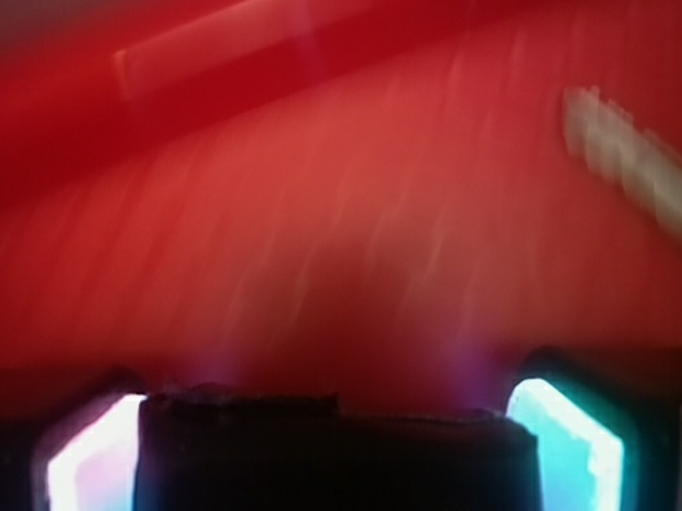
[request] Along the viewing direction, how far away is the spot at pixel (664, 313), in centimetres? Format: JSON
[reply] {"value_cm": 8.4}
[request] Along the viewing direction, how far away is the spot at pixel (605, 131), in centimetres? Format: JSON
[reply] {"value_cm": 8.8}
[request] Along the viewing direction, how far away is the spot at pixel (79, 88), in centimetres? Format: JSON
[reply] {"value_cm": 8.8}
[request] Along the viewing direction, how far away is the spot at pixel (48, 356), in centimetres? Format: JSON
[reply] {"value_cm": 8.2}
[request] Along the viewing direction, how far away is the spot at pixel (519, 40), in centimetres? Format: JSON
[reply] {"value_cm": 9.0}
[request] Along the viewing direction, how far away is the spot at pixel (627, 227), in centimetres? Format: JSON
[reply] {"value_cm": 8.6}
